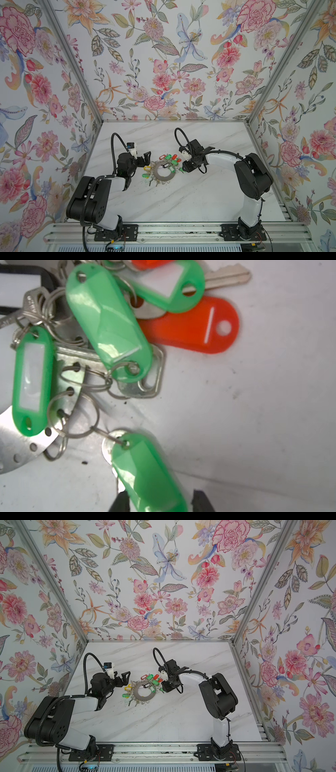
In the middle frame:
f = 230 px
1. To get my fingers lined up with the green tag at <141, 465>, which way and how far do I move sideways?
left by 0.007 m
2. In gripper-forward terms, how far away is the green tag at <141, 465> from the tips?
0.013 m
